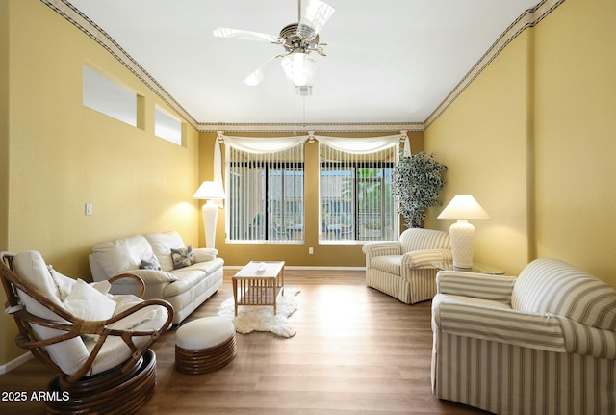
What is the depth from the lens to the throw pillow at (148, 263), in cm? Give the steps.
Edges: (138, 266), (161, 267)
True size across the line of sight: about 24.1 cm
Size in pixels = sqrt((161 - 138)^2 + (267 - 266)^2) = 23 px
Focal length: about 250 px
Depth = focal length * true size / size in pixels = 250 * 24.1 / 23 = 262.0 cm
